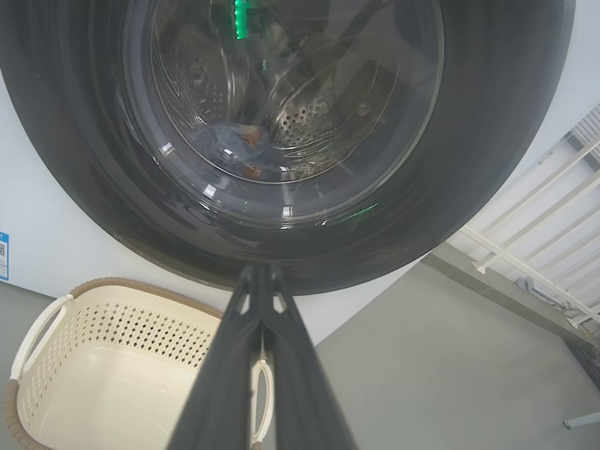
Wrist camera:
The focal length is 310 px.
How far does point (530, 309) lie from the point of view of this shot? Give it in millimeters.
1374 mm
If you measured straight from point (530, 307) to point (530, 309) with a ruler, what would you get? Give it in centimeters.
0.8 cm
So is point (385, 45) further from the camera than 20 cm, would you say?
Yep
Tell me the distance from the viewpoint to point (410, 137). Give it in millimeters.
314 mm
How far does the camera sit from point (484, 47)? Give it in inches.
10.0 in
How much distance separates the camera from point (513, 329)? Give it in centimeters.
137.3 cm
